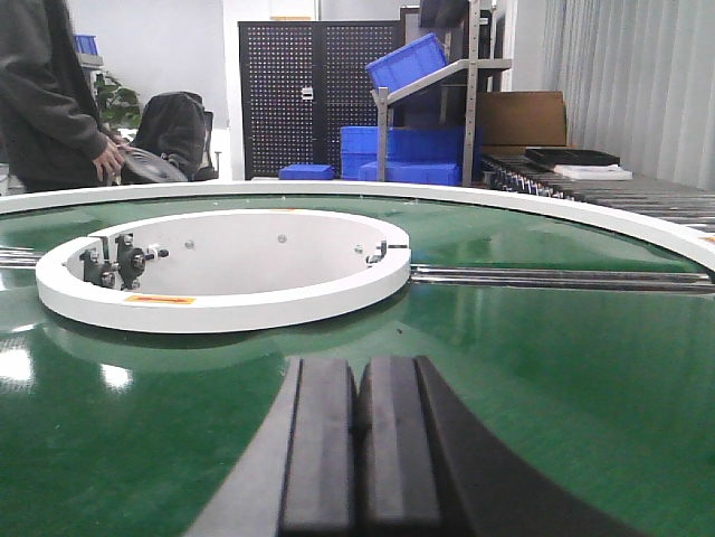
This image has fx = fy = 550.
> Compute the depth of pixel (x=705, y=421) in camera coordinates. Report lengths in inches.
18.6 in.
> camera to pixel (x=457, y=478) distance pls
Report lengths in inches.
3.2 in.
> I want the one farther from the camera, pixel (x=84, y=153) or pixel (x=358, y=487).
Pixel (x=84, y=153).
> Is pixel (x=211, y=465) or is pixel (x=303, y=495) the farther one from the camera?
Pixel (x=211, y=465).
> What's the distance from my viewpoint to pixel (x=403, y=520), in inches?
3.1 in.
